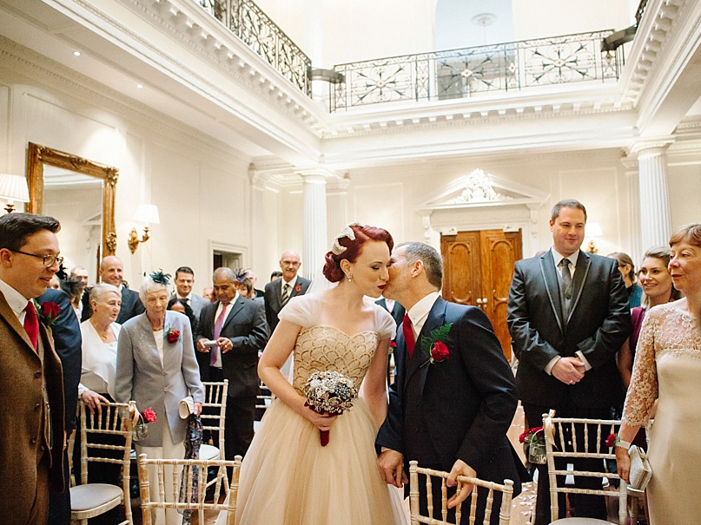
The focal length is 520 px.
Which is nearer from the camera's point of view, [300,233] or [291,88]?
[291,88]

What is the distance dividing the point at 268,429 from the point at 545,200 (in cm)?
936

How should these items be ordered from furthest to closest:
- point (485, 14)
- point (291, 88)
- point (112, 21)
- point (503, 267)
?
point (485, 14) > point (503, 267) > point (291, 88) > point (112, 21)

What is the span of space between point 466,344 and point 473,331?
55 millimetres

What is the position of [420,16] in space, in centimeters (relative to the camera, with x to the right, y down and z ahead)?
(147, -513, 1078)

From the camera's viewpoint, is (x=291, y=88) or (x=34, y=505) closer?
(x=34, y=505)

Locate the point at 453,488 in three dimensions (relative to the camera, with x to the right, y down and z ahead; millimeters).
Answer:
(373, 819, 1870)

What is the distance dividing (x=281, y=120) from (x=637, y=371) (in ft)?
23.4

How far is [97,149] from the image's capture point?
22.8 feet

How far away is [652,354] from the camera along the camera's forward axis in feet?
6.50

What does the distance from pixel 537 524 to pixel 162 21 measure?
5806mm

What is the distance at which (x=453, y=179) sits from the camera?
10.7m

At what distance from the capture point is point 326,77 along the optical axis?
9.23 meters

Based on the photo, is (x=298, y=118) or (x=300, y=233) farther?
(x=300, y=233)

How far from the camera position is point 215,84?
6607mm

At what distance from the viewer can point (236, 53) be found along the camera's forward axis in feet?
21.9

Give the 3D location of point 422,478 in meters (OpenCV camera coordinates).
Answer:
(0.29, 0.87, 2.08)

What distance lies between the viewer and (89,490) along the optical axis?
10.0 ft

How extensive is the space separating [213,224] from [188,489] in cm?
773

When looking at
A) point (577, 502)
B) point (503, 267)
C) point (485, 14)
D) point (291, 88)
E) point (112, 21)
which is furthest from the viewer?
point (485, 14)

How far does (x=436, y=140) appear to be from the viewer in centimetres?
918

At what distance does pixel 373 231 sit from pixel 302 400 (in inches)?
29.3

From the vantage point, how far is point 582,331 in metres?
2.80
